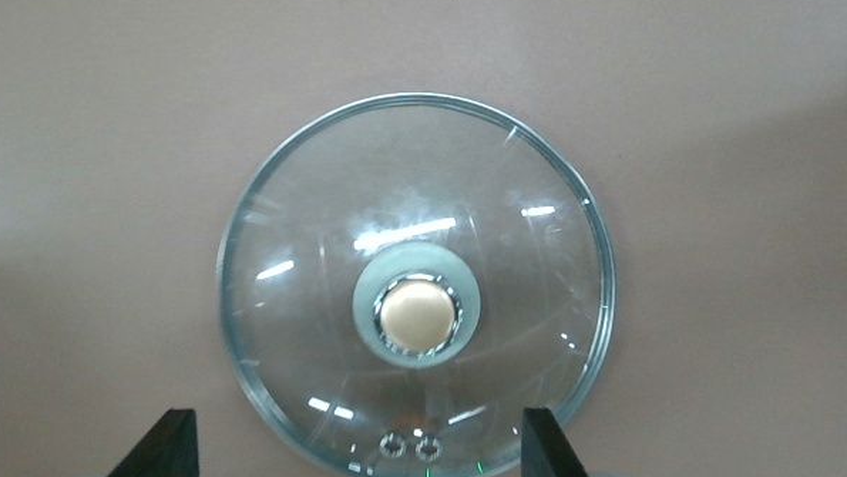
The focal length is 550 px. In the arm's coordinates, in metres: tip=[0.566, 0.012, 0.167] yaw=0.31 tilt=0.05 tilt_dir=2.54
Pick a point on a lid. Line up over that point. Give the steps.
Lid: pixel (417, 278)
Where the gripper would land: (382, 322)
Gap right in the image ≈ 0.019 m
Gap up in the image ≈ 0.021 m
Image right, in the arm's axes = (cos(yaw), sin(yaw)) = (cos(0.31), sin(0.31)) = (0.952, 0.305)
Image up, in the arm's axes = (-sin(yaw), cos(yaw)) = (-0.305, 0.952)
Move = gap right × image right + gap up × image up = 0.019 × (0.952, 0.305) + 0.021 × (-0.305, 0.952) = (0.012, 0.026) m
Goal = tip + move = (0.566, 0.012) + (0.012, 0.026) = (0.578, 0.038) m
Length of the move = √(0.012² + 0.026²) = 0.029 m
Lined up to begin with (within 0.02 m)? 0.029 ≥ 0.02, so no
